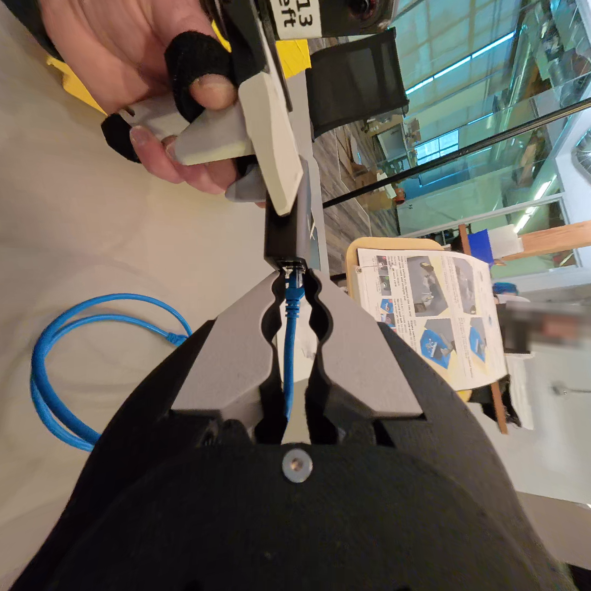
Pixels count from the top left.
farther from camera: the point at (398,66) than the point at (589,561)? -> no
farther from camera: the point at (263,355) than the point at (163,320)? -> no
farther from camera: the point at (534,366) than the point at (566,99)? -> yes
